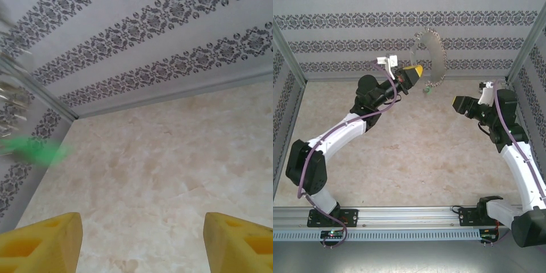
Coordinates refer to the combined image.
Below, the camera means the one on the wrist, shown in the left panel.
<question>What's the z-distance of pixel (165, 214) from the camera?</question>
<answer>0.442 m</answer>
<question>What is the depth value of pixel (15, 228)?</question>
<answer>0.774 m</answer>
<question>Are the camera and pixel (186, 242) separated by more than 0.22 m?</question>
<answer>Yes</answer>
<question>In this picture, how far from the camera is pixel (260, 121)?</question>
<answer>0.430 m</answer>
